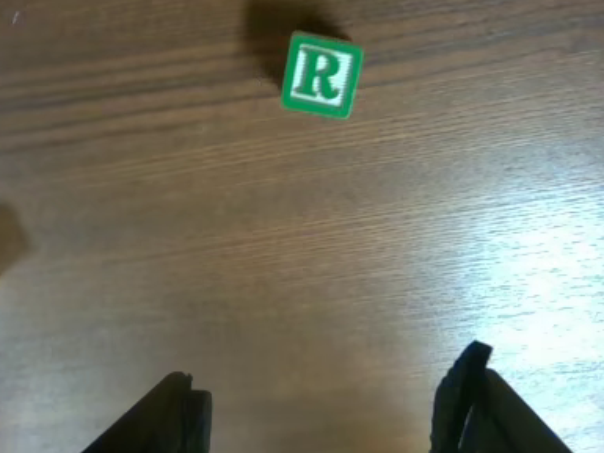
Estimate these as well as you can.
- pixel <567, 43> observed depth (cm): 23.9
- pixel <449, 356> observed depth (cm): 31.2
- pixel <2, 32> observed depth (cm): 23.2
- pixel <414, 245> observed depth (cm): 28.0
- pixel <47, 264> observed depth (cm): 28.1
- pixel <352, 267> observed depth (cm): 28.5
